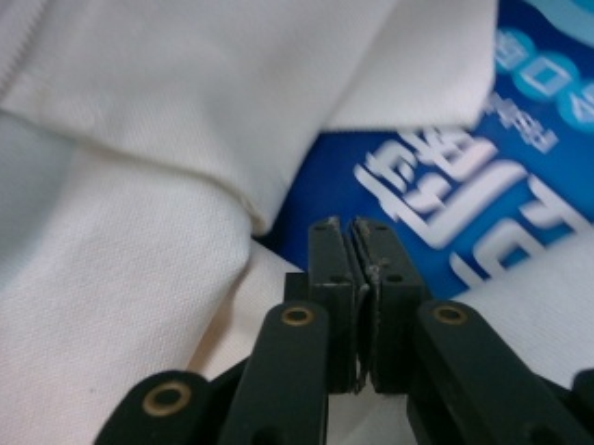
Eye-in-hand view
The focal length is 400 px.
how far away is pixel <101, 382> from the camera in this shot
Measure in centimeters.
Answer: Around 8.7 centimeters
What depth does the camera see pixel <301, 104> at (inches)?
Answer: Around 4.4 inches
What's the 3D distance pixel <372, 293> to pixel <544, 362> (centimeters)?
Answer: Around 4.0 centimeters
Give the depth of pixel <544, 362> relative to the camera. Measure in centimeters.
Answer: Around 8.0 centimeters
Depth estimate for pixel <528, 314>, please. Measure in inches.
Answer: Around 3.3 inches
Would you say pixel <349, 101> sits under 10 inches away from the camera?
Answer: Yes
